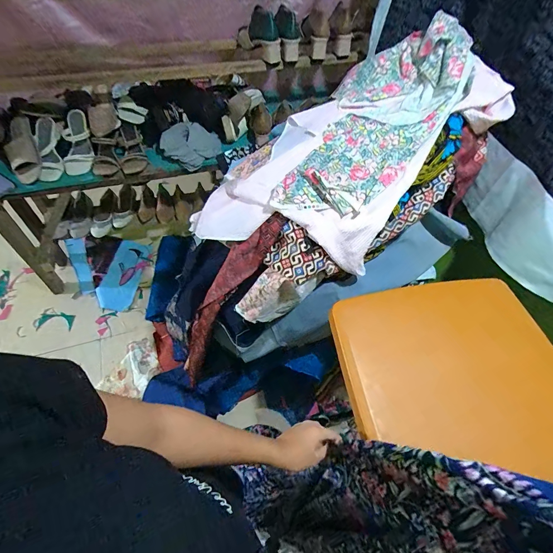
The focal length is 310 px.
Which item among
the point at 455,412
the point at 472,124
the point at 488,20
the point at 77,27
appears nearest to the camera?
the point at 455,412

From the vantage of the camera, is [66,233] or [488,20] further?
[66,233]

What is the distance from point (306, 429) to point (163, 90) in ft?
4.057

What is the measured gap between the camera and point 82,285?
5.094 ft

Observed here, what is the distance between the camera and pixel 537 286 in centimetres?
90.5

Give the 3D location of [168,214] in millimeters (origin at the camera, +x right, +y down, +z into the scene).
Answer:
(-559, -318, 1620)

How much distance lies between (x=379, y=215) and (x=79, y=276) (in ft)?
4.960

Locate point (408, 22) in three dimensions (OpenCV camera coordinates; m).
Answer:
(0.443, -0.851, 1.051)

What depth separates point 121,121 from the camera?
114.2 centimetres

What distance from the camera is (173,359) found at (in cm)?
133.3

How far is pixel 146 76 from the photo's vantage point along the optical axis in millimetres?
1078

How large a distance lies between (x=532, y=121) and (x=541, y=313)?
22.50 inches

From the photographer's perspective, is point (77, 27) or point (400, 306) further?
point (77, 27)

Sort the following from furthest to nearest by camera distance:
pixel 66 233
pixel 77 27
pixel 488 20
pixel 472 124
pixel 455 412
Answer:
pixel 66 233 → pixel 77 27 → pixel 488 20 → pixel 472 124 → pixel 455 412

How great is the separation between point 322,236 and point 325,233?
1.0cm

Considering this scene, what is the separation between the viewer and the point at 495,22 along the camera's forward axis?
3.307 ft

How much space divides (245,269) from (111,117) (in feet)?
2.695

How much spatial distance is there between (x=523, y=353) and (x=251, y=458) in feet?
2.041

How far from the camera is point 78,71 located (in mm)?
1005

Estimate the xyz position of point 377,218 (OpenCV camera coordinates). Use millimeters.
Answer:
(223, -129, 695)

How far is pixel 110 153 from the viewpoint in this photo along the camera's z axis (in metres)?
1.112

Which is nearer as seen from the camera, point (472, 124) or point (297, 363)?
point (472, 124)

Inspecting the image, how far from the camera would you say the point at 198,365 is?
1100 mm
